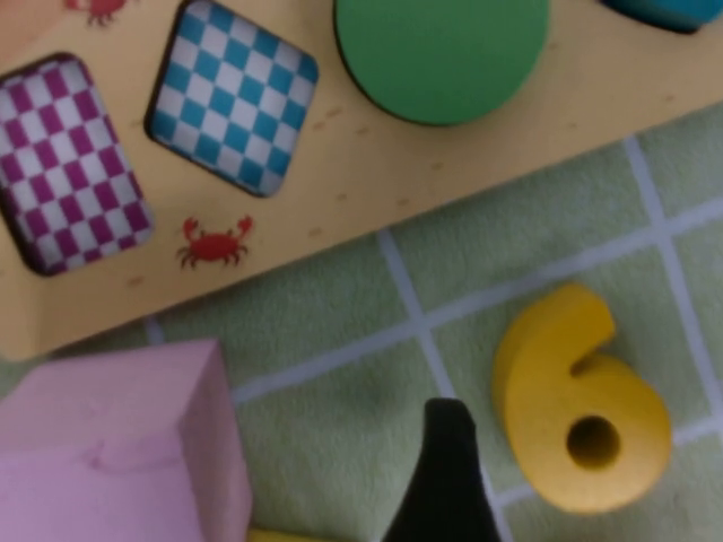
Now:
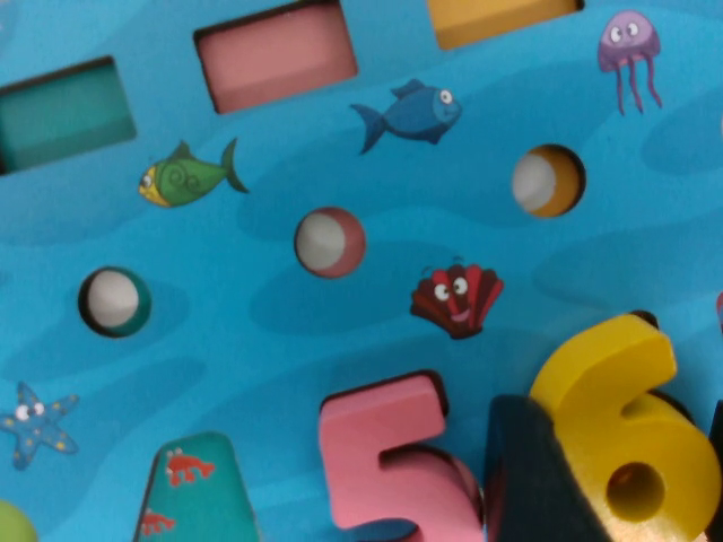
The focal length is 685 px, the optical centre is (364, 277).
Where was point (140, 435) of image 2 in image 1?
out of view
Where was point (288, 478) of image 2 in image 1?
out of view
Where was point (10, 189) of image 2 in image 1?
out of view
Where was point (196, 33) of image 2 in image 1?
out of view
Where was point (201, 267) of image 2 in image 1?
out of view
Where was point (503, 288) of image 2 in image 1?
out of view
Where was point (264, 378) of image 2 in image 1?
out of view
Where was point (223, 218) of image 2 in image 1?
out of view
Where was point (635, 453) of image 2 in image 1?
moved
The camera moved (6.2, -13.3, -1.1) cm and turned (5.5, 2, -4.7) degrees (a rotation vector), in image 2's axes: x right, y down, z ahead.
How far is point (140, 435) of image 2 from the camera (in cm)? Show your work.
In image 1: out of view, so can't triangulate
Estimated depth ≈ 11.8 cm
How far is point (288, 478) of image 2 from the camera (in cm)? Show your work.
In image 1: out of view, so can't triangulate
Estimated depth ≈ 12.0 cm
